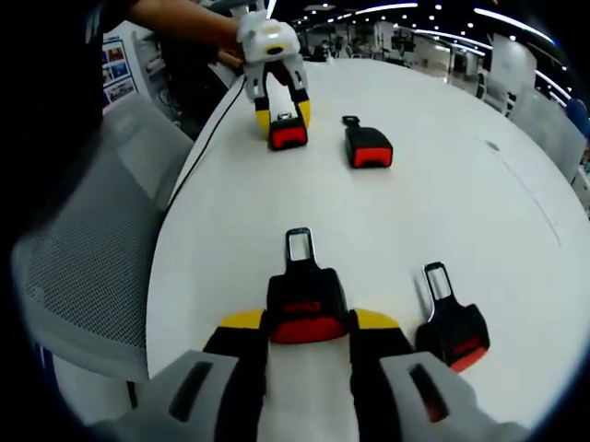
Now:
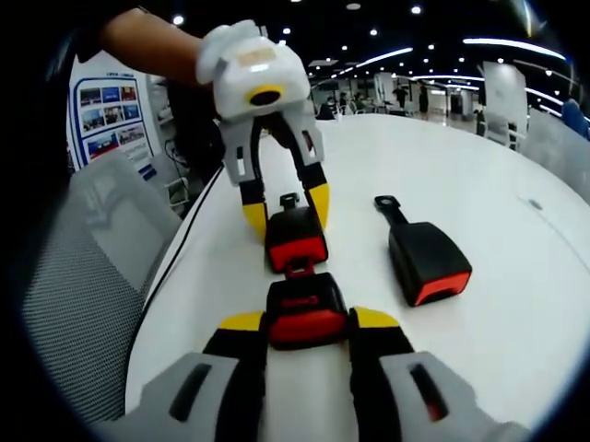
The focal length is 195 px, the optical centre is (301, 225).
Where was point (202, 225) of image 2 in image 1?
[214, 140]
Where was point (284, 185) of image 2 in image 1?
[280, 108]
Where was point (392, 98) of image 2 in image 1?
[391, 46]
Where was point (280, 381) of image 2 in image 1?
[273, 204]
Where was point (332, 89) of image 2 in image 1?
[328, 33]
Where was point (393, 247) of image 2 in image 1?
[346, 138]
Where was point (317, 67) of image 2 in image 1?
[313, 12]
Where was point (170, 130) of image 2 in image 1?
[158, 80]
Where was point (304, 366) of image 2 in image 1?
[288, 195]
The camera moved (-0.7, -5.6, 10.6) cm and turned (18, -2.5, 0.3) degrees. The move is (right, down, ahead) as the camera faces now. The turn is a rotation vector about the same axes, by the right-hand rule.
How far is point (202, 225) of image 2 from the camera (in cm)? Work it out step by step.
Match in image 1: (214, 140)
Lens distortion: too large to triangulate
Depth by eye ≈ 27.0 cm
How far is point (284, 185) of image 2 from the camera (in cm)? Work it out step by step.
Match in image 1: (280, 108)
Lens distortion: too large to triangulate
Depth by eye ≈ 33.3 cm
